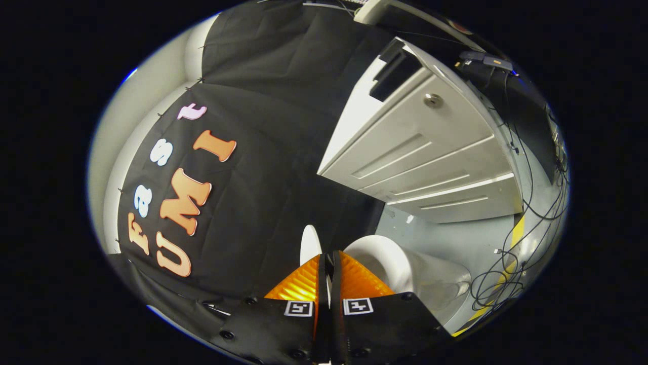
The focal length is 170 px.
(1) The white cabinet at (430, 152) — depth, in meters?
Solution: 0.216
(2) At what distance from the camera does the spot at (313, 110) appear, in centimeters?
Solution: 103.3
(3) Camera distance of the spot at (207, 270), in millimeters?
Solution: 763
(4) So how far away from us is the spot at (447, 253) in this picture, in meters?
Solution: 0.489
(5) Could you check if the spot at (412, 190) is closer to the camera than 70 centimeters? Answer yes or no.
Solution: Yes
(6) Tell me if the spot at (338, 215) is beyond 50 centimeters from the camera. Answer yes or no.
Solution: Yes
